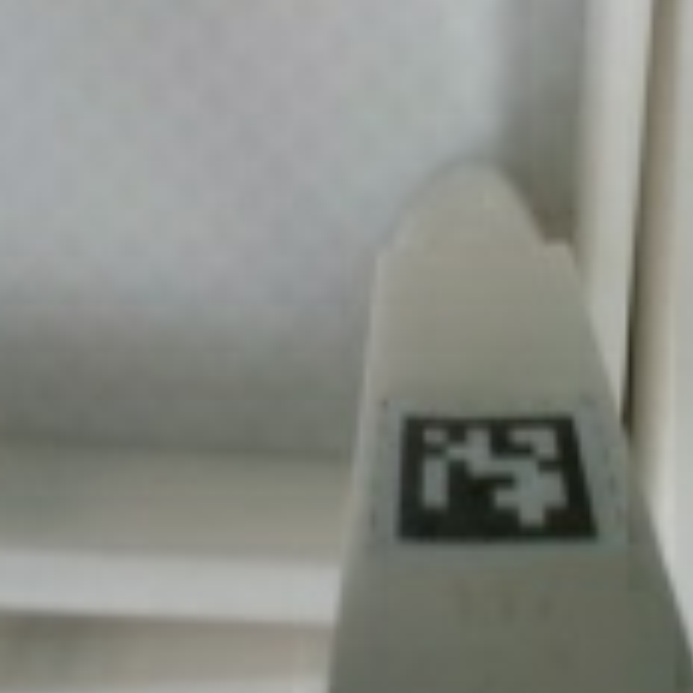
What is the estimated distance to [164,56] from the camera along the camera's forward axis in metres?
0.181

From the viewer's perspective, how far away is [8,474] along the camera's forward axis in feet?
0.626

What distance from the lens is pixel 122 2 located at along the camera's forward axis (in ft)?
0.589

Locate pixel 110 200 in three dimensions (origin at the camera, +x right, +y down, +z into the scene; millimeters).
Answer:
(-45, -16, 187)

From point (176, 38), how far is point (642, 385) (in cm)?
9.3

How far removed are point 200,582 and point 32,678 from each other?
0.114ft

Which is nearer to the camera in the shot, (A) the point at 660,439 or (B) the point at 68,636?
(A) the point at 660,439

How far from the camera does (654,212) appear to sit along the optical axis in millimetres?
156

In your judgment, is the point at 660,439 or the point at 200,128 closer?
the point at 660,439

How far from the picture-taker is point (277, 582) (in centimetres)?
17.4

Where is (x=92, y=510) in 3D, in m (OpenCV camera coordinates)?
(-0.047, 0.017, 0.183)

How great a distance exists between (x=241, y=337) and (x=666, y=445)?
82 millimetres

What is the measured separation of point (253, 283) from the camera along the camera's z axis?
0.187 meters

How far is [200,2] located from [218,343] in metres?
0.037

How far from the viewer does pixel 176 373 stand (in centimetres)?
19.2

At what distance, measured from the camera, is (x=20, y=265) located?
0.626 feet

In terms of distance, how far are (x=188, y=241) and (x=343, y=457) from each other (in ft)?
0.127

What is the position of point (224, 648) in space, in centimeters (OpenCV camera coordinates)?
(-2.3, 3.2, 18.0)

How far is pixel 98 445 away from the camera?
7.72 inches
